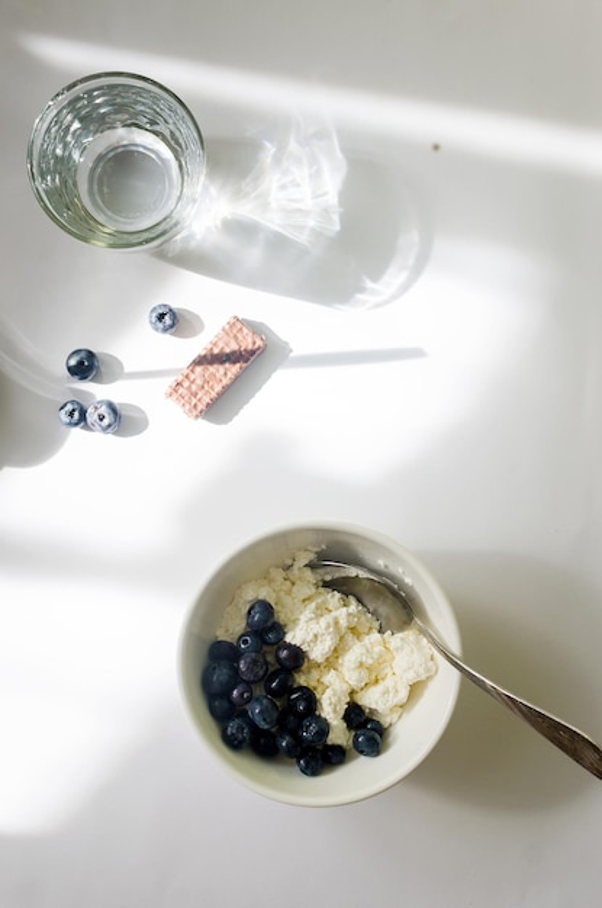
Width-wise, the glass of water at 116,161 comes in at 8 cm.
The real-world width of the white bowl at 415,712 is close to 12 cm.
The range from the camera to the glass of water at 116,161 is 65 cm.
